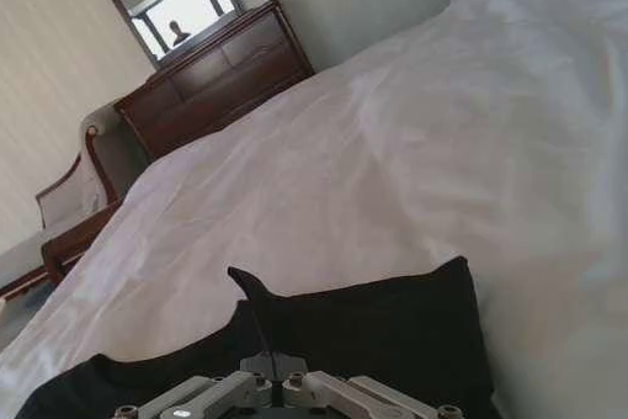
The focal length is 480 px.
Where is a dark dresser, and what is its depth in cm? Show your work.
Location: (250, 59)
Endpoints: (133, 130), (293, 34)
Span in the image = √((293 − 133)² + (130 − 34)²) = 187 px
Actual span ≈ 112.0 cm
Depth = focal length × actual span / span in the image = 480 × 112.0 / 187 = 287.5 cm
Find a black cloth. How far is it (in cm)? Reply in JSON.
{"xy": [406, 332], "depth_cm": 32.6}
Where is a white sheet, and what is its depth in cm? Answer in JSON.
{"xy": [480, 137], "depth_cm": 48.2}
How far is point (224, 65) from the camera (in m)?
2.81
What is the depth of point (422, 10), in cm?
297.3
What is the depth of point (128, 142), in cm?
325.5
